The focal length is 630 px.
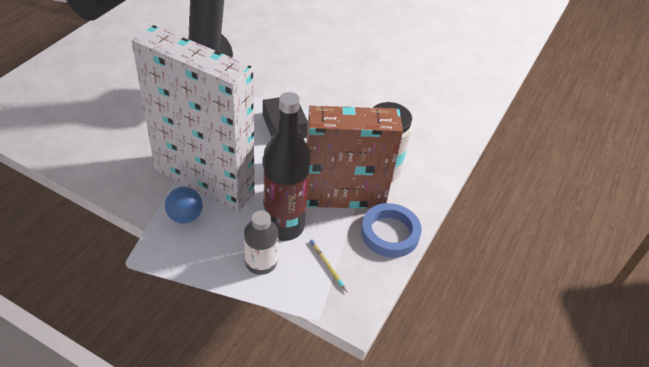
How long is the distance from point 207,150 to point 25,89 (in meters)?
0.53

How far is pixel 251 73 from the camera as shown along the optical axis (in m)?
0.98

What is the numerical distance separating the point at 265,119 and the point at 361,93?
0.791ft

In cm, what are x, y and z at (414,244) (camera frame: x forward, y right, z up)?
(112.1, 16.0, -10.8)

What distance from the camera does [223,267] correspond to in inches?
42.69

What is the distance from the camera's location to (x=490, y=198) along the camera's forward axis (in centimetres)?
228.6

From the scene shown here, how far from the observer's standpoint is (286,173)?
1002 mm

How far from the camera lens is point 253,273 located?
3.546 feet

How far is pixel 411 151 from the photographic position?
1314 millimetres

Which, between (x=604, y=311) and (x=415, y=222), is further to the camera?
(x=604, y=311)

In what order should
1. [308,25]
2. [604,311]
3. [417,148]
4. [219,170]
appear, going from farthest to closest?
[604,311]
[308,25]
[417,148]
[219,170]

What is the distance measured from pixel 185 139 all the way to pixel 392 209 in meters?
0.40

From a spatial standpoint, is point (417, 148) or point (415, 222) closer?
point (415, 222)

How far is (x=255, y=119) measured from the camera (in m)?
1.34

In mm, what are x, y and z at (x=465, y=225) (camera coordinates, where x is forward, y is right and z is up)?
(2192, 491, -145)

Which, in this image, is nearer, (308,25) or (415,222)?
(415,222)

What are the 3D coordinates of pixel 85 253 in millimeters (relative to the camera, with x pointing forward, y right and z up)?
(1996, -758, -222)

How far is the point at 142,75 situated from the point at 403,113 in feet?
1.54

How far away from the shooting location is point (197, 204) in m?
1.11

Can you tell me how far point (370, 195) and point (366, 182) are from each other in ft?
0.12

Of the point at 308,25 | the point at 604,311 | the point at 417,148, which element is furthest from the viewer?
the point at 604,311

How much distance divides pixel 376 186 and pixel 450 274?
990 millimetres

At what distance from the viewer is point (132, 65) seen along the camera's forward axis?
1.44m
